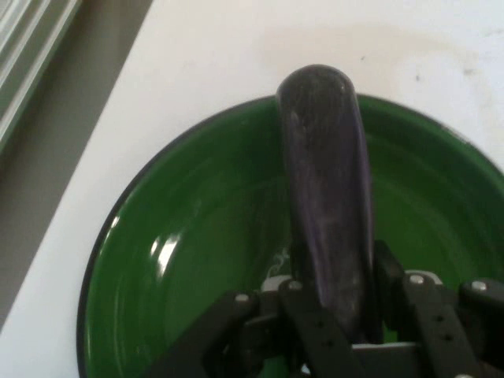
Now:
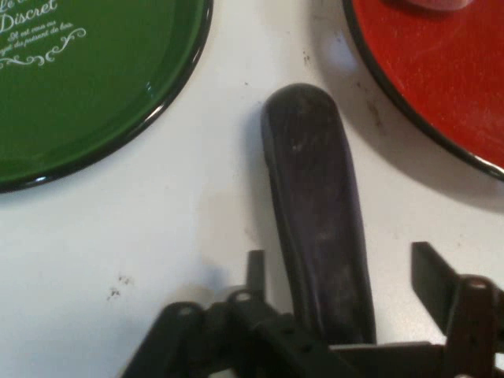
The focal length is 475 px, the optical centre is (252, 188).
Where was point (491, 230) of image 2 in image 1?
out of view
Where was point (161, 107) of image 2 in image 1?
out of view
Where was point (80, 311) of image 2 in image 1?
out of view
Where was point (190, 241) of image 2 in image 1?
out of view
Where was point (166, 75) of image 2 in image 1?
out of view
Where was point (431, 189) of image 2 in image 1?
out of view
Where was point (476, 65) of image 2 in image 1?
out of view
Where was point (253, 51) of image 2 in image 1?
out of view
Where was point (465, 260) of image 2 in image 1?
out of view
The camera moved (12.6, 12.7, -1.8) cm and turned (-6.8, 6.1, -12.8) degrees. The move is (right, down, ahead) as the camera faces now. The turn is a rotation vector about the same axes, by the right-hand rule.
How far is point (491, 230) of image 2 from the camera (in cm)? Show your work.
Same point in image 1: out of view, so can't triangulate
Depth by eye ≈ 25.1 cm
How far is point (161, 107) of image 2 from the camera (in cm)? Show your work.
Same point in image 1: out of view, so can't triangulate
Depth by eye ≈ 22.7 cm
